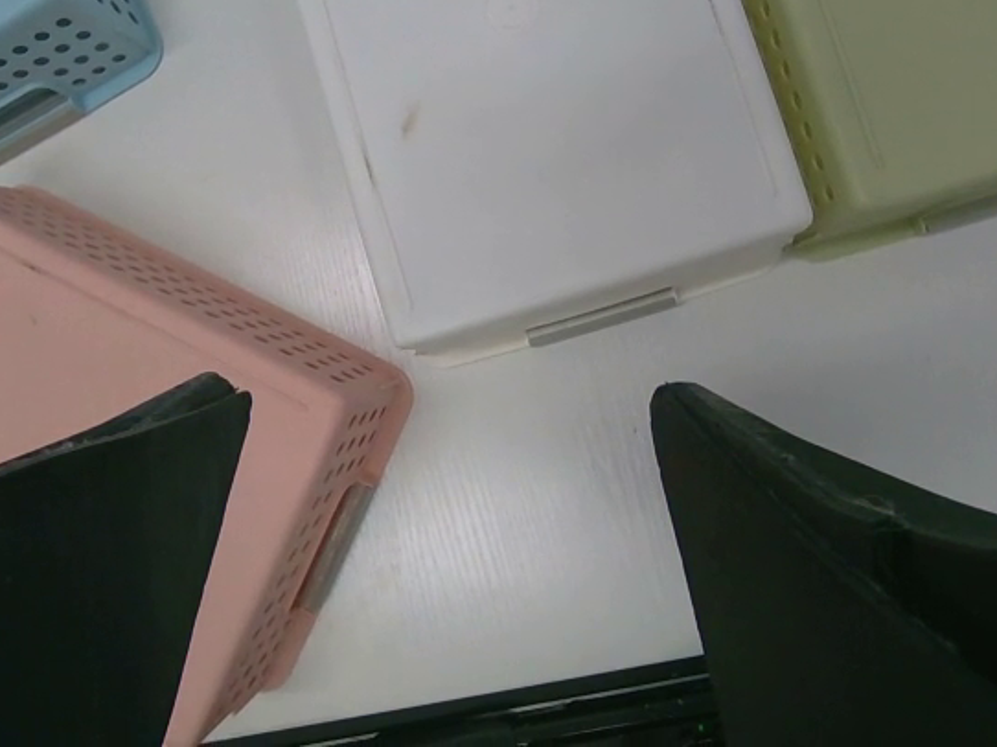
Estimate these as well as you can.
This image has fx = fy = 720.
By how much, and which way, is the white basket at (536, 102) off to the side of the gripper? Roughly is fine. The horizontal offset in the image from the tool tip to the white basket at (536, 102) is 4 centimeters to the right.
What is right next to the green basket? The white basket is right next to the green one.
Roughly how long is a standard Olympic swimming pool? About 50 metres
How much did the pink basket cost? I can't tell the pink basket's price from a photo.
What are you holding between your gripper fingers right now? Nothing
